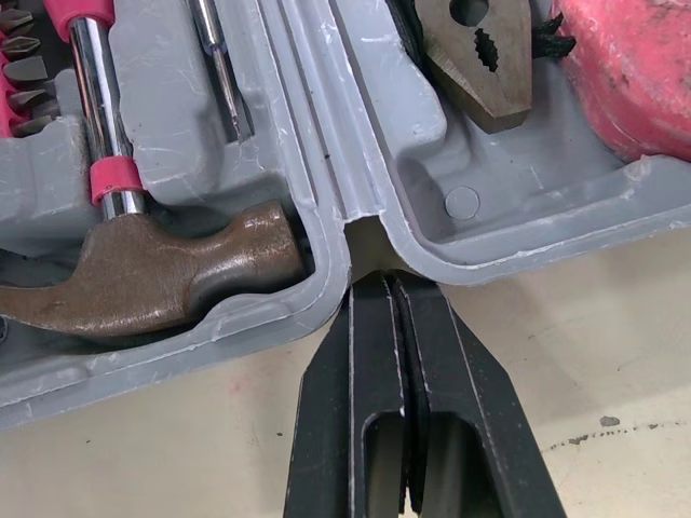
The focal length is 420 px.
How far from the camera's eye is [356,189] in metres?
0.088

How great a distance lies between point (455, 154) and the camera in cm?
9.8

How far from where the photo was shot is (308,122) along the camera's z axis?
9.0cm

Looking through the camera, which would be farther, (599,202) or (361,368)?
(599,202)

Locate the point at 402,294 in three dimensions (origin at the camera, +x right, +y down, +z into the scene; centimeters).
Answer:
(1.1, 0.7, 8.4)

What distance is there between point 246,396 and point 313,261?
38 mm

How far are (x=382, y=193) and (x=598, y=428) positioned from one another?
7.1 cm

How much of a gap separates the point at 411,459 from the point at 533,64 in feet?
0.304

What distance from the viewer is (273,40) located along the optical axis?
95mm

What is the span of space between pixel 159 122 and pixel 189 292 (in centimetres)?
4.1

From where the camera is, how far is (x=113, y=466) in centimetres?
9.9

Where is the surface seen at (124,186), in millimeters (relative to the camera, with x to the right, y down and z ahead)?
(-49, -16, 93)

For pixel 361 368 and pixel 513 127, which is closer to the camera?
pixel 361 368

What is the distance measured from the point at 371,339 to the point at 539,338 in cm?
4.7

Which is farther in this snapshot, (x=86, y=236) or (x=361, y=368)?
(x=86, y=236)

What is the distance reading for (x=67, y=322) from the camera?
0.085 metres

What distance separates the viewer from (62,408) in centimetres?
8.5

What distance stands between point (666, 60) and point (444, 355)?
73mm

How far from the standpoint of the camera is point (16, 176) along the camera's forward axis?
0.309 feet

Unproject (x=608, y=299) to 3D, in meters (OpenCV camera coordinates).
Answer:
(0.060, 0.009, 0.096)

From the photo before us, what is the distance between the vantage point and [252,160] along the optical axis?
95 mm
